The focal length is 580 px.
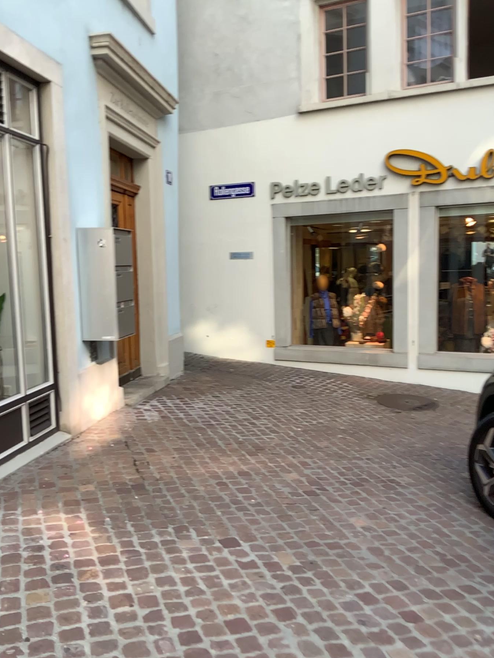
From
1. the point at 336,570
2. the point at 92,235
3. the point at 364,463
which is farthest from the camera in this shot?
the point at 92,235

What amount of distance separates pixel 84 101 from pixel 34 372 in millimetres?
2303

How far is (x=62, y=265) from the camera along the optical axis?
175 inches

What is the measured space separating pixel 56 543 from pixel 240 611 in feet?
3.28

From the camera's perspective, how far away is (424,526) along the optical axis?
3427 mm

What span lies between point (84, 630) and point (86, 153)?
12.7ft

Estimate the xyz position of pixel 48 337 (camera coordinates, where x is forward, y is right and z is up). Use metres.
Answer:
(4.41, -1.50, -0.06)

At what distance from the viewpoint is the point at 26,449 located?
13.2 feet

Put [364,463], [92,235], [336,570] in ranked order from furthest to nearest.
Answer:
1. [92,235]
2. [364,463]
3. [336,570]

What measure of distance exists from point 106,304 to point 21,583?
268 centimetres

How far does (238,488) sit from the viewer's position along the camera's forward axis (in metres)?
3.73

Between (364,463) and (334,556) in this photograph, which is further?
(364,463)

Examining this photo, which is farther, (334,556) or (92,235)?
(92,235)

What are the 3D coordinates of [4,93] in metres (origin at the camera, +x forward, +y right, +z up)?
(3.84, -1.61, 1.57)

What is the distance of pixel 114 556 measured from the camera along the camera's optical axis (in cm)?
273

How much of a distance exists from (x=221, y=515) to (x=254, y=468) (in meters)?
0.85

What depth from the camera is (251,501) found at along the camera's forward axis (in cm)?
352

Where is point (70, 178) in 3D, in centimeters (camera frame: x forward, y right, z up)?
(459, -140, 120)

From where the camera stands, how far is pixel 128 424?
16.1 feet

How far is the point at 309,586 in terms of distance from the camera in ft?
8.68

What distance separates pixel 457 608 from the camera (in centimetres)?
259

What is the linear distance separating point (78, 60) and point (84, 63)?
4.2 inches
